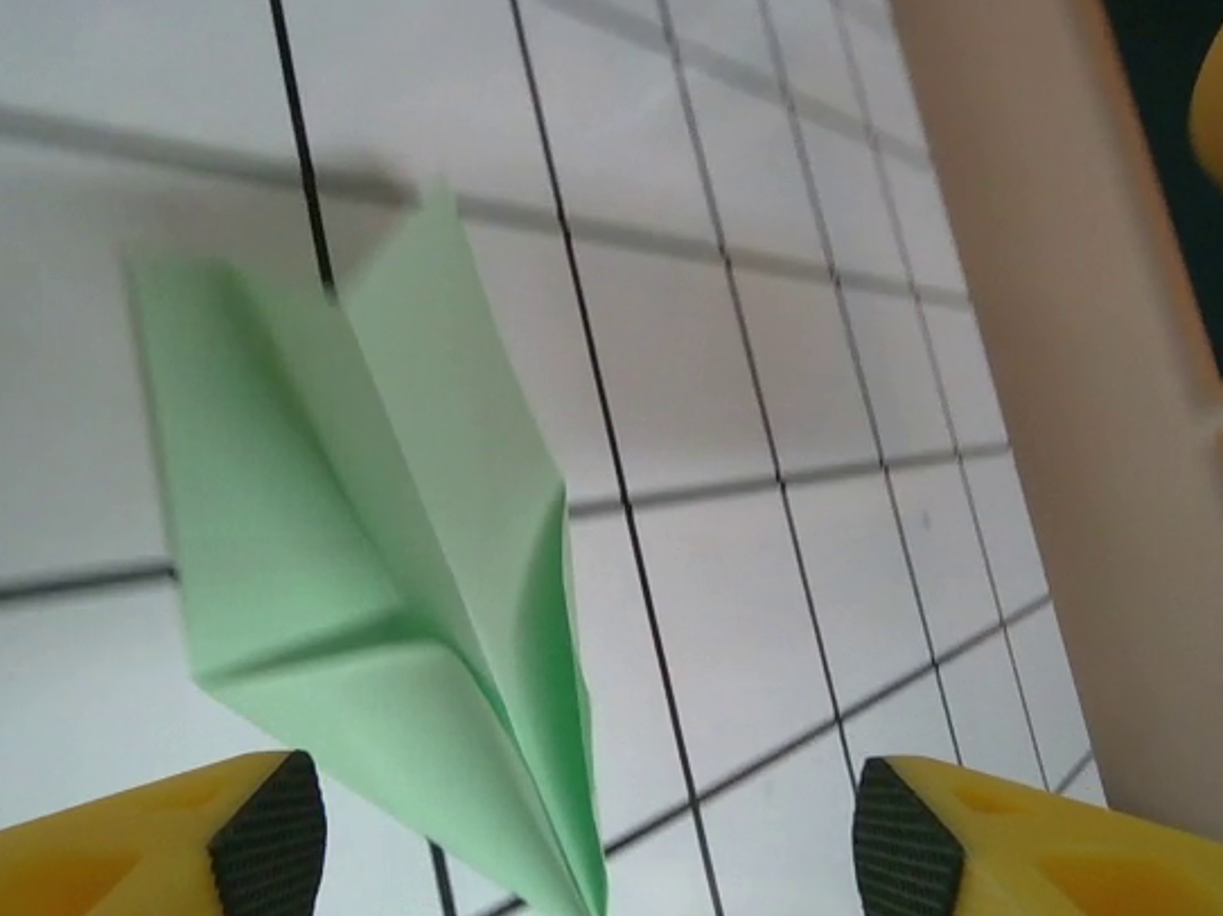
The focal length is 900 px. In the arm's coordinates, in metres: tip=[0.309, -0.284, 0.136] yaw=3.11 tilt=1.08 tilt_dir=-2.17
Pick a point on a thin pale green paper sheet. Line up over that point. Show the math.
Thin pale green paper sheet: at (366, 492)
Spot straight below the gripper: (133, 804)
Error right in the picture ~ 0.045 m
Error up in the picture ~ 0.076 m
Picture right, in the arm's axes = (cos(yaw), sin(yaw)) = (cos(3.11), sin(3.11)) = (-1.000, 0.032)
Picture up, in the arm's axes = (-sin(yaw), cos(yaw)) = (-0.032, -1.000)
Move = error right * picture right + error up * picture up = 0.045 * (-1.000, 0.032) + 0.076 * (-0.032, -1.000) = (-0.047, -0.075) m
Target = tip + move = (0.309, -0.284) + (-0.047, -0.075) = (0.262, -0.359) m
Distance to move = sqrt((-0.047)**2 + (-0.075)**2) = 0.089 m
Lined up before moving (within 0.02 m)? 0.089 >= 0.02, so no
